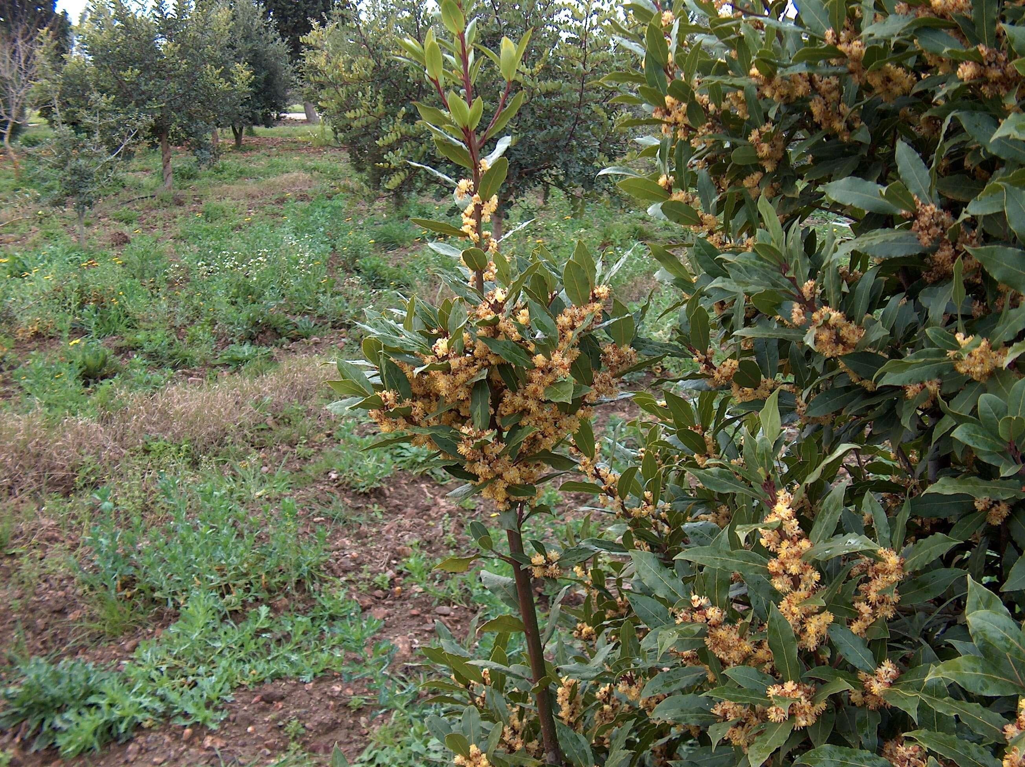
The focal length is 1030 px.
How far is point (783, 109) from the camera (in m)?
0.956
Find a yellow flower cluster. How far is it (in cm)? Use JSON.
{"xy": [502, 399], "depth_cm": 100.1}
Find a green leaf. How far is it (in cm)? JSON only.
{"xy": [727, 560], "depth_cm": 88.4}
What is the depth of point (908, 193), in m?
0.874
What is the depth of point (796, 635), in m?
0.886
